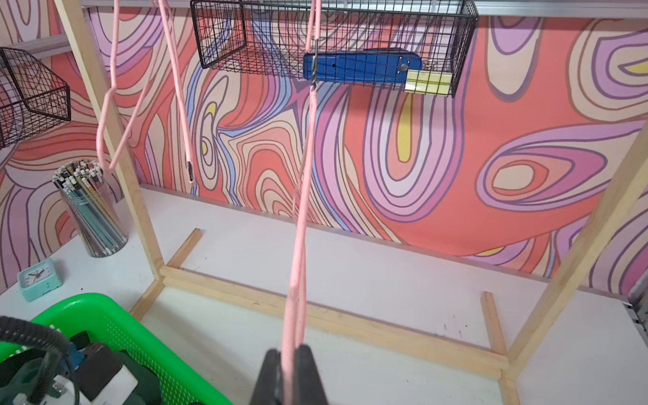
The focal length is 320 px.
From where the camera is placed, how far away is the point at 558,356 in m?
0.554

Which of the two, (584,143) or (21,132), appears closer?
(584,143)

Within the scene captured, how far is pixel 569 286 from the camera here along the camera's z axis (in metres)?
0.381

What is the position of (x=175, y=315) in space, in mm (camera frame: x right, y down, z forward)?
(-270, 190, 558)

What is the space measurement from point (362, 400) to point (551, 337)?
1.119 ft

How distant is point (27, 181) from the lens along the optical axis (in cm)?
62.9

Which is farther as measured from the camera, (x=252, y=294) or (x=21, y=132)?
(x=21, y=132)

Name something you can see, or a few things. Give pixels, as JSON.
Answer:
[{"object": "pink hanger", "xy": [299, 219]}]

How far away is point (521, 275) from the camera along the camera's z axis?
2.271 feet

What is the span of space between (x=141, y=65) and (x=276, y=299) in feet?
1.955

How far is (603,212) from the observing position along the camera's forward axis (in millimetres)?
337

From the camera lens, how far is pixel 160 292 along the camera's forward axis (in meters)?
0.592

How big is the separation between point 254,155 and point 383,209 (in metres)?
0.325

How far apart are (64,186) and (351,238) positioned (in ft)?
1.932

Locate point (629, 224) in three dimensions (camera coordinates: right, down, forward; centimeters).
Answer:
(52.3, 3.3, 60.7)

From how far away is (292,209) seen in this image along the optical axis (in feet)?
2.608

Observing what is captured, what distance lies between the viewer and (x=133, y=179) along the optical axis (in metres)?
0.470

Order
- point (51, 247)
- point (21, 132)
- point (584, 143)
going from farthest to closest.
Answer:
point (51, 247), point (21, 132), point (584, 143)
